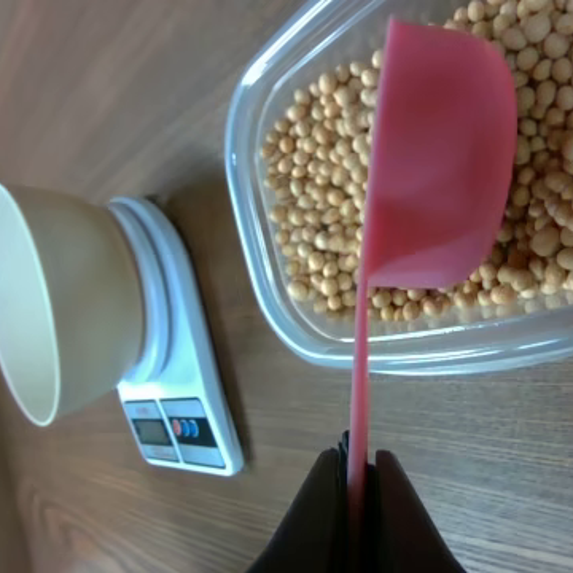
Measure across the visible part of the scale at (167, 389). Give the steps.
True size ≈ 21.3 cm
Edges: (120, 197), (192, 469)
Size in the image = √((192 - 120)² + (469 - 197)²) = 281 px
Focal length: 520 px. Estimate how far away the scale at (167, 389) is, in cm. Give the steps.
Depth = focal length · true size / size in the image = 520 · 21.3 / 281 = 39.4 cm
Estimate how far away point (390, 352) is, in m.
0.17
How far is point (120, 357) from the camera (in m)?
0.34
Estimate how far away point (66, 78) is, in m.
0.48
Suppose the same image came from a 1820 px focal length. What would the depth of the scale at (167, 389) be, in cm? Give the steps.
Depth = focal length · true size / size in the image = 1820 · 21.3 / 281 = 138.0 cm
